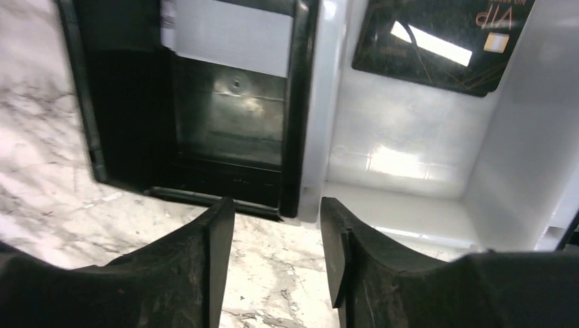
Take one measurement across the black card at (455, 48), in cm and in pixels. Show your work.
Physical span ≈ 8.8 cm
Endpoints: (356, 48), (513, 48)
Span in the image = 513 − 356 = 157 px
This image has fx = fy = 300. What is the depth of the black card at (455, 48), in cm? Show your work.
Depth = focal length × physical span / span in the image = 300 × 8.8 / 157 = 16.8 cm
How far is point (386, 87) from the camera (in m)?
0.193
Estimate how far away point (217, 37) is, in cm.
19.5
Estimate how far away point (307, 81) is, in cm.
12.1
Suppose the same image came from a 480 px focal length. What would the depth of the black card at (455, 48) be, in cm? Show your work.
Depth = focal length × physical span / span in the image = 480 × 8.8 / 157 = 26.9 cm
